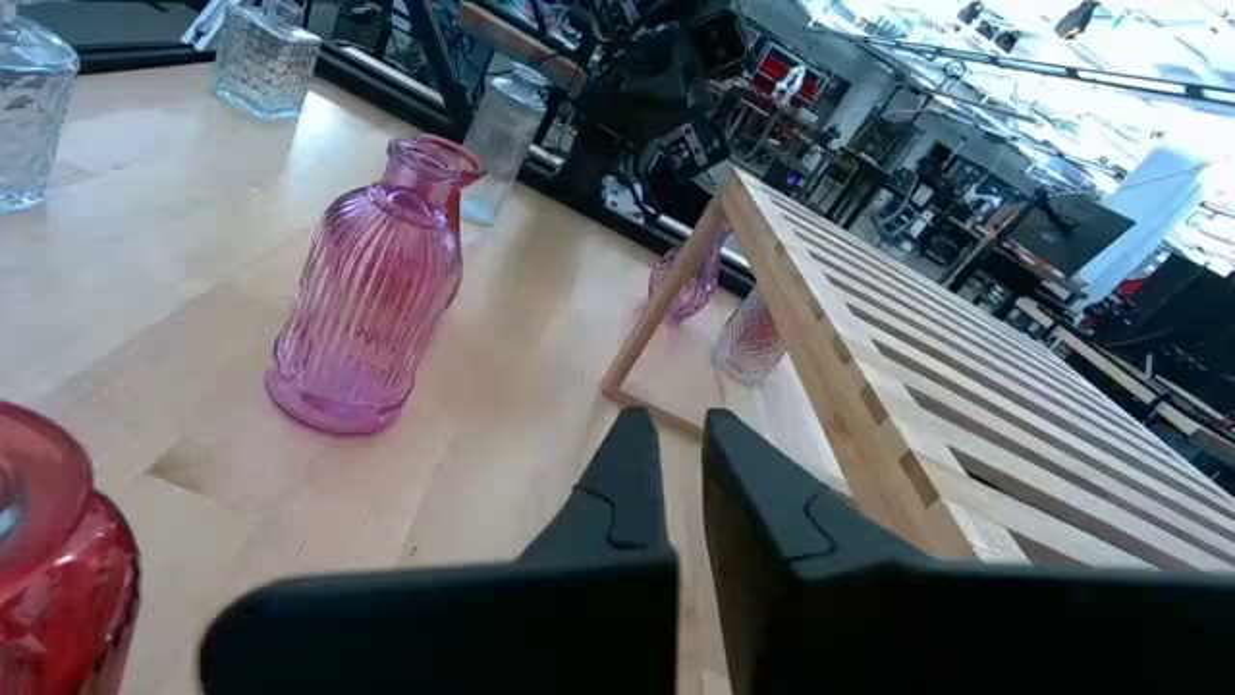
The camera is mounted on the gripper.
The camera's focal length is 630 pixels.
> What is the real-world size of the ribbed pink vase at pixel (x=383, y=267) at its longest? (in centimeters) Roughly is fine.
~14 cm
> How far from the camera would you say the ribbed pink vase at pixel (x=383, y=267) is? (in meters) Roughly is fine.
~0.26 m
